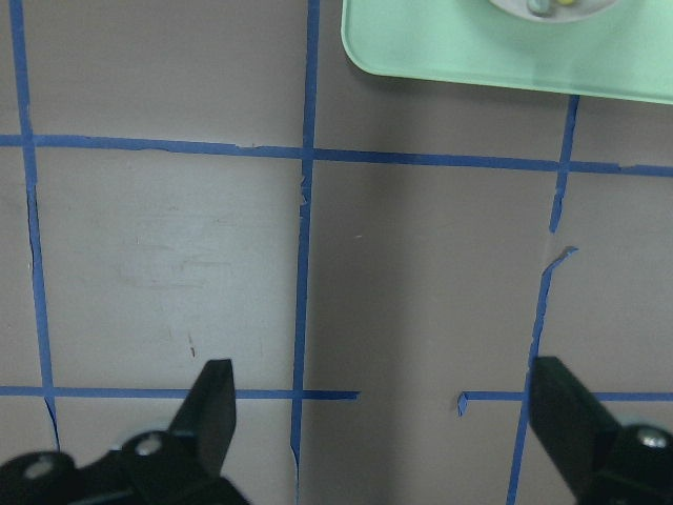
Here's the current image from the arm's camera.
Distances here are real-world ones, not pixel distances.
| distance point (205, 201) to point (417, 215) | 0.19 m |
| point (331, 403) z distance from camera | 0.50 m |
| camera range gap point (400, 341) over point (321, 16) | 0.08 m |
